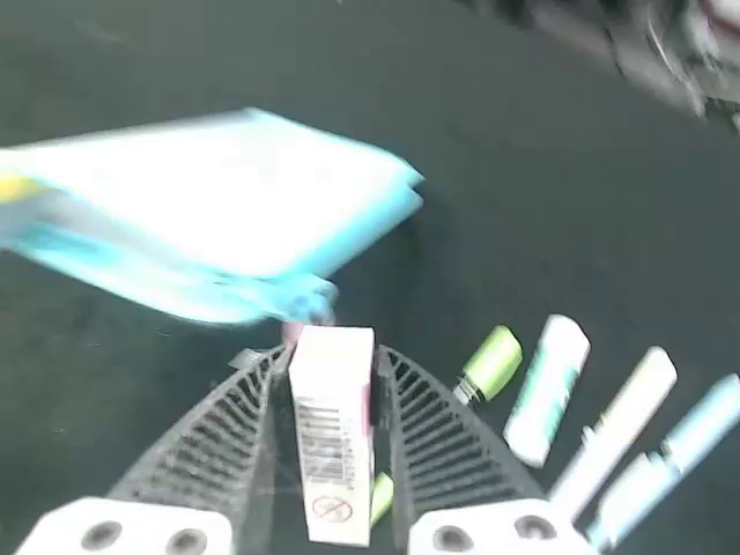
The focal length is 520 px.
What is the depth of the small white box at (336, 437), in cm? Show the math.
Actual size ≈ 1.8 cm
Opposite edges: (296, 437), (372, 437)
Apparent size = 372 − 296 = 76 px
Distance = focal length × actual size / apparent size = 520 × 1.8 / 76 = 12.3 cm
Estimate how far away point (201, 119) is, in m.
0.372
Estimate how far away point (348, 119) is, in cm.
38.3
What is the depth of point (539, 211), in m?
0.367
